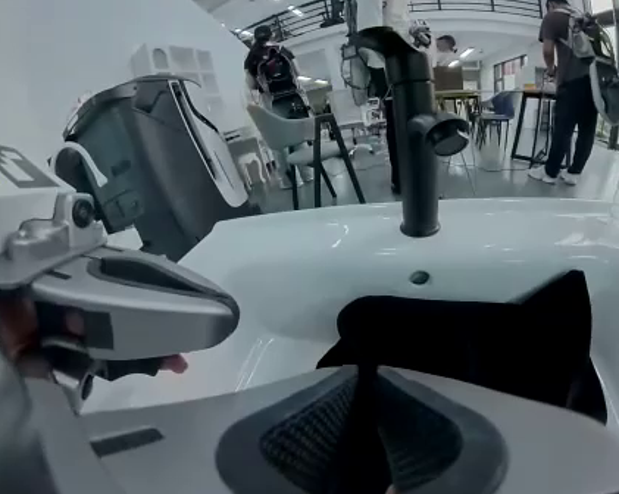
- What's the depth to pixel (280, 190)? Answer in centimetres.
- Approx. 232.6 centimetres
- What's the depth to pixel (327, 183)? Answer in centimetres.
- Approx. 166.5 centimetres
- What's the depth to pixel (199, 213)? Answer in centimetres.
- Approx. 103.5 centimetres
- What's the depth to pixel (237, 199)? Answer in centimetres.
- Approx. 130.3 centimetres
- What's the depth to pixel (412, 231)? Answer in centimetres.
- Approx. 21.9 centimetres
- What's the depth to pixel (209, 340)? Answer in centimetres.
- Approx. 11.5 centimetres
